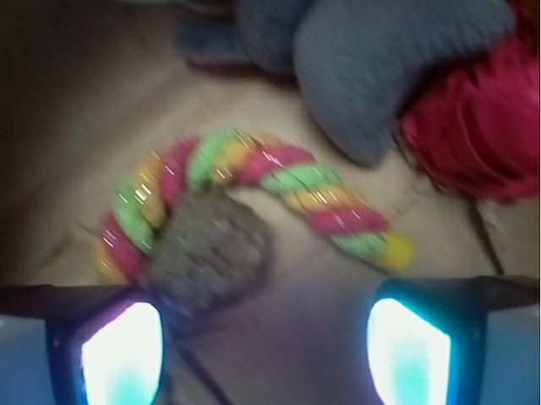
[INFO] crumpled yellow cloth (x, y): crumpled yellow cloth not visible
